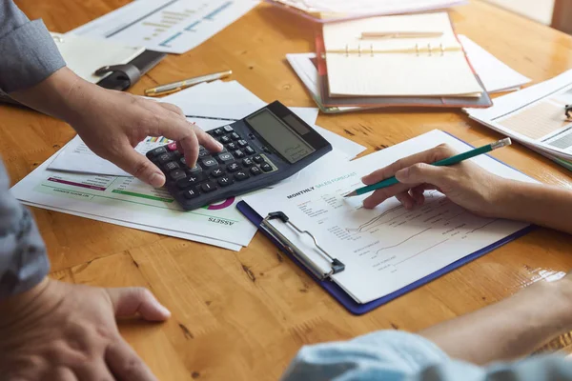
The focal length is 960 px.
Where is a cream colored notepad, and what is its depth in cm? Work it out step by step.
Position in the image: (398, 58)
Endpoints: (327, 52), (468, 64)
Size in the image = sqrt((468 - 327)^2 + (64 - 52)^2) = 142 px
Actual size: about 18.4 cm
Distance = focal length * actual size / size in the image = 960 * 18.4 / 142 = 124.4 cm
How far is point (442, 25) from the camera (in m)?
1.336
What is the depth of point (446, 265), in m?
0.920
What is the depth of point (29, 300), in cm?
82.7
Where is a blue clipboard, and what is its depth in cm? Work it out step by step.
Position in the image: (394, 294)
Endpoints: (236, 206), (528, 231)
Size in the image = sqrt((528 - 236)^2 + (231 - 206)^2) = 293 px
Actual size: about 27.2 cm
Distance = focal length * actual size / size in the image = 960 * 27.2 / 293 = 89.1 cm
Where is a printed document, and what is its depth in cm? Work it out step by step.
Position in the image: (384, 228)
Endpoints: (244, 199), (527, 225)
Size in the image = sqrt((527 - 244)^2 + (225 - 199)^2) = 284 px
Actual size: about 28.5 cm
Distance = focal length * actual size / size in the image = 960 * 28.5 / 284 = 96.3 cm
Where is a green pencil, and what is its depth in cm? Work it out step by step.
Position in the image: (439, 162)
Endpoints: (344, 196), (510, 141)
Size in the image = sqrt((510 - 344)^2 + (196 - 141)^2) = 175 px
Actual size: about 18.0 cm
Distance = focal length * actual size / size in the image = 960 * 18.0 / 175 = 98.7 cm
